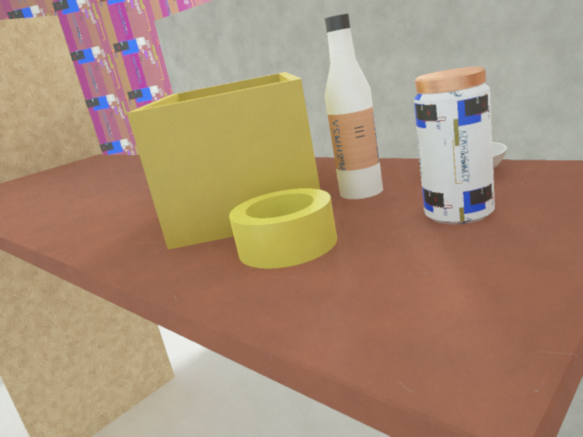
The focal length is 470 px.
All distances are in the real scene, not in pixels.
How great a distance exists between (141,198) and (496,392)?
72.4 centimetres

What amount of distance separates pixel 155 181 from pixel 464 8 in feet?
2.550

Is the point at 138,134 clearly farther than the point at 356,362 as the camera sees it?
Yes

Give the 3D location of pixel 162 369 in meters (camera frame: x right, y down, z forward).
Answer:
(-0.509, 0.595, 1.836)

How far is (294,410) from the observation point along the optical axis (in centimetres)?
158.6

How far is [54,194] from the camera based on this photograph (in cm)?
105.4

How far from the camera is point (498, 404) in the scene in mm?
255

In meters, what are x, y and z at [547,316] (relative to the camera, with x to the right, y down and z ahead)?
(0.175, 0.067, 0.318)

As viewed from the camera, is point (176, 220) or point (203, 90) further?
point (203, 90)

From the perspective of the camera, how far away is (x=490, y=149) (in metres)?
0.468

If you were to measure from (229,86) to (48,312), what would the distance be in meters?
1.111

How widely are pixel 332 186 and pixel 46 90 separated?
114.3cm

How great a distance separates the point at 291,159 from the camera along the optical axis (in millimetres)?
554

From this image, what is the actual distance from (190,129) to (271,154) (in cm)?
9.6

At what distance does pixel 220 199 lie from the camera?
564 millimetres

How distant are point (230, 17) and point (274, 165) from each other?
41.21 inches

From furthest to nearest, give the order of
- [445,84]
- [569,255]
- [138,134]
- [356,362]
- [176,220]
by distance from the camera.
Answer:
[176,220]
[138,134]
[445,84]
[569,255]
[356,362]

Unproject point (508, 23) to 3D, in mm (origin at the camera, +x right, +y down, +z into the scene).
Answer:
(432, -389, 926)

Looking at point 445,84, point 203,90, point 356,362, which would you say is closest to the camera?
point 356,362

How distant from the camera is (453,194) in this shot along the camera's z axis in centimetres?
47.3

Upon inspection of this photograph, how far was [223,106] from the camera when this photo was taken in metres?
0.529

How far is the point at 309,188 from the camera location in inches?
22.34

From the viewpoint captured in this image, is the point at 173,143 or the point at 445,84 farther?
the point at 173,143
